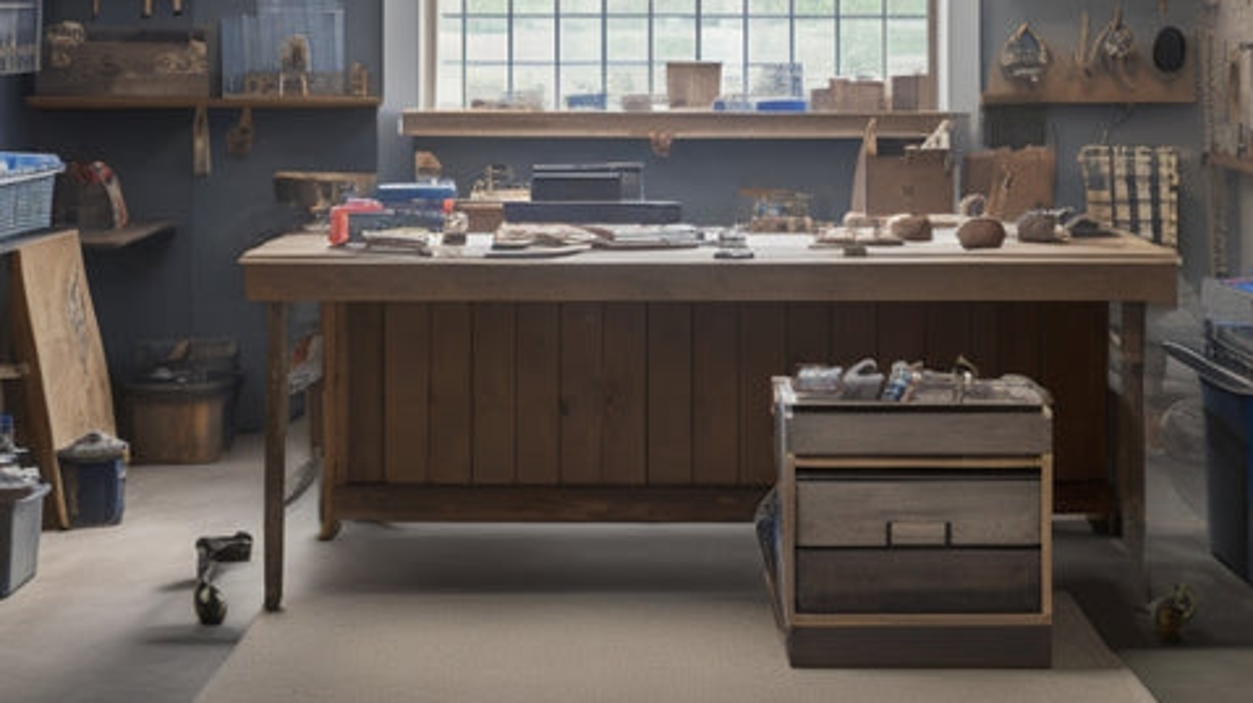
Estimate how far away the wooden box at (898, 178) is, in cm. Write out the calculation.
Edges: (854, 183), (955, 180)
Physical size ≈ 36.8 cm
Size in pixels = √((955 - 854)² + (183 - 180)²) = 101 px
Focal length ≈ 2080 px
Depth = focal length · physical size / size in pixels = 2080 · 36.8 / 101 = 757.9 cm
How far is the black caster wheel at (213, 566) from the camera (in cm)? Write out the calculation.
Edges: (224, 533), (220, 625)
Physical size ≈ 25.9 cm
Size in pixels = √((224 - 220)² + (625 - 533)²) = 92 px
Depth = focal length · physical size / size in pixels = 2080 · 25.9 / 92 = 585.6 cm
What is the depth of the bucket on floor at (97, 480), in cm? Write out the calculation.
Edges: (93, 432), (93, 527)
Physical size ≈ 31.5 cm
Size in pixels = 527 - 432 = 95 px
Depth = focal length · physical size / size in pixels = 2080 · 31.5 / 95 = 689.7 cm
